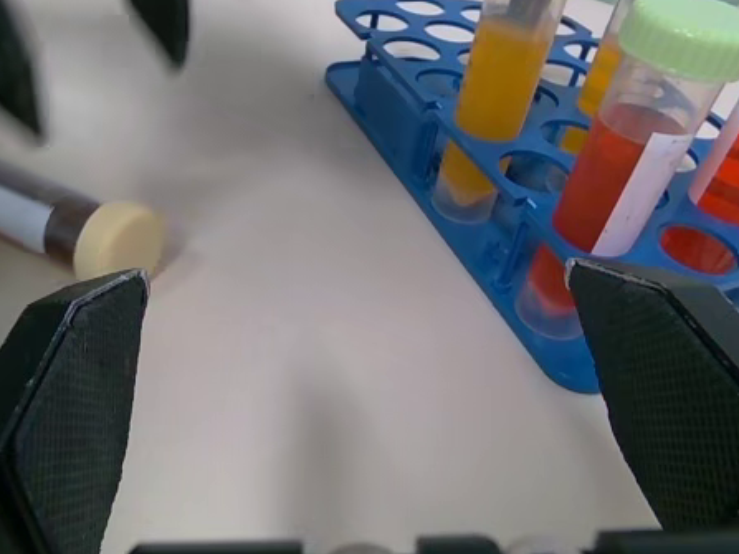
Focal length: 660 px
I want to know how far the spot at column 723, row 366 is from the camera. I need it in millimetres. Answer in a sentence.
The camera sees the spot at column 723, row 366 at a depth of 71 mm.
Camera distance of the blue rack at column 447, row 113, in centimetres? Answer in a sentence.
Relative to the camera, the blue rack at column 447, row 113 sits at a depth of 26.4 cm.
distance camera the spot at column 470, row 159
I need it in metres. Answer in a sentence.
From the viewpoint of this photo, the spot at column 470, row 159 is 0.258 m away.
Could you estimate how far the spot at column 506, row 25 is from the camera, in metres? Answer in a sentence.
The range from the camera to the spot at column 506, row 25 is 0.228 m.
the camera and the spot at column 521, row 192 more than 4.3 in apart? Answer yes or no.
Yes.
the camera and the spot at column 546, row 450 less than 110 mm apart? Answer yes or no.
No.
